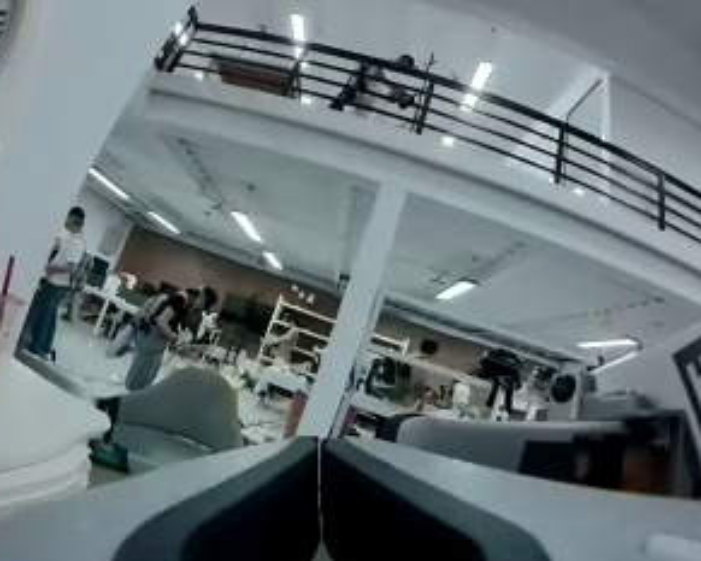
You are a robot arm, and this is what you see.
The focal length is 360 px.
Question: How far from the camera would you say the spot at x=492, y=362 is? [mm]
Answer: About 2850 millimeters from the camera.

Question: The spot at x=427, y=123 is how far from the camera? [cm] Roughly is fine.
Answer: About 312 centimeters from the camera.

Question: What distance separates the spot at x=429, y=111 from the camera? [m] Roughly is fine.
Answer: 3.15 meters.

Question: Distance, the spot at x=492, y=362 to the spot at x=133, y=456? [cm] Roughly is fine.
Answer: The distance is about 259 centimeters.

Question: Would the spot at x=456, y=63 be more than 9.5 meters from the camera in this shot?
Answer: no

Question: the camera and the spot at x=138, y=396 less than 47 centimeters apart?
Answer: no

